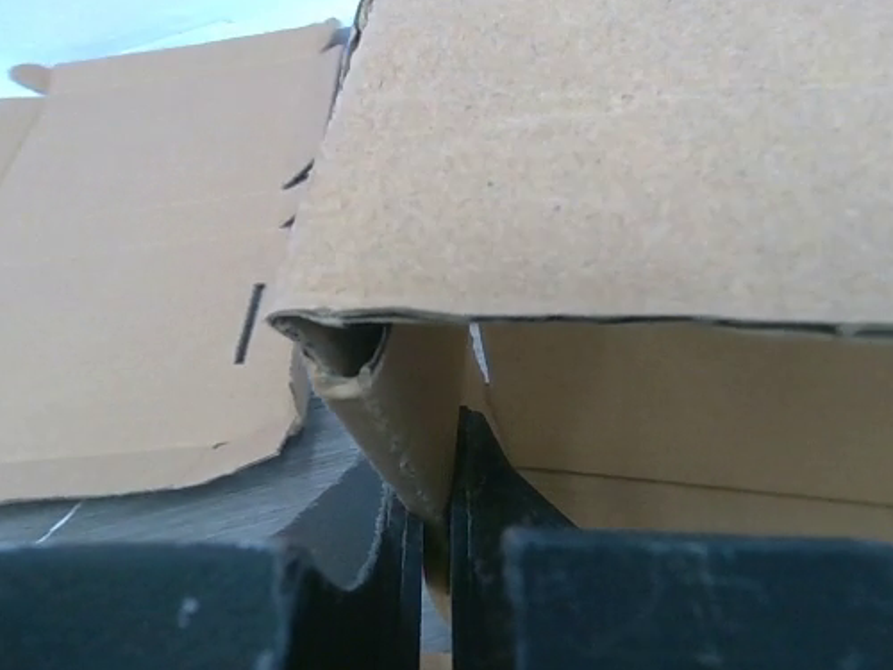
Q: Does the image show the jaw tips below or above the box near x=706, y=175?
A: below
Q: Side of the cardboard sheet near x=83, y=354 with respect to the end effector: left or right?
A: left
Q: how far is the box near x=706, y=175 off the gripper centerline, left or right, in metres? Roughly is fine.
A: 0.03 to the right
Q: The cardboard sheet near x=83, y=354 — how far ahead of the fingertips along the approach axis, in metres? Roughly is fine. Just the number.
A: 0.12
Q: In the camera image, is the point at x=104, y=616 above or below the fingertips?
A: below
